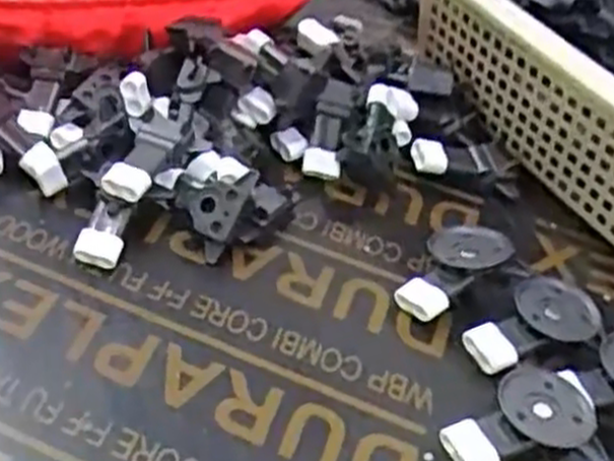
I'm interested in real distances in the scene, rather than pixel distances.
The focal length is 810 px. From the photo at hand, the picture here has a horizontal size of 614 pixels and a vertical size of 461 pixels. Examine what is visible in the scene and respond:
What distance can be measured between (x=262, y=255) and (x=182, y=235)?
1.95 inches

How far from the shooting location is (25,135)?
49.4 cm

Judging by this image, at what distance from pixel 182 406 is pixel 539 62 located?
1.029 ft

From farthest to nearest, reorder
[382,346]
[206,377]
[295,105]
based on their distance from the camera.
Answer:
1. [295,105]
2. [382,346]
3. [206,377]

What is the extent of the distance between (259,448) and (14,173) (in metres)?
0.230

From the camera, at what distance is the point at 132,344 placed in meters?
0.425

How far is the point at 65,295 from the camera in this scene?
43.7 centimetres

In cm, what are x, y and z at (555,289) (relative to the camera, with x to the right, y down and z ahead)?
(13.2, 3.3, 48.8)

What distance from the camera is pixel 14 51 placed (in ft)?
1.768

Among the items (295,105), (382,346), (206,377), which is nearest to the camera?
(206,377)

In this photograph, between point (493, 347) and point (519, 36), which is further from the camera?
point (519, 36)

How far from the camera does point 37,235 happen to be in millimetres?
460

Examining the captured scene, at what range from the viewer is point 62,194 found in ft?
1.598

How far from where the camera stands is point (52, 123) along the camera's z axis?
510 mm

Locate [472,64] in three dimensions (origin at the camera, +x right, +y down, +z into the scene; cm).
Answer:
(11.1, -11.6, 60.7)

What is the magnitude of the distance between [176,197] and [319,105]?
0.382 feet

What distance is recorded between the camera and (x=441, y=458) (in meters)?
0.425

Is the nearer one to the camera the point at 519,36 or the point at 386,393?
the point at 386,393

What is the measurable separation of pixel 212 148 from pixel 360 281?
120 mm

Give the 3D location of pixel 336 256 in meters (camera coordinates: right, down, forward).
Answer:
(0.016, 0.016, 0.505)

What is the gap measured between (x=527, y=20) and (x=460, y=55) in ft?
0.244

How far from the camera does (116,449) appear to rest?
0.379m
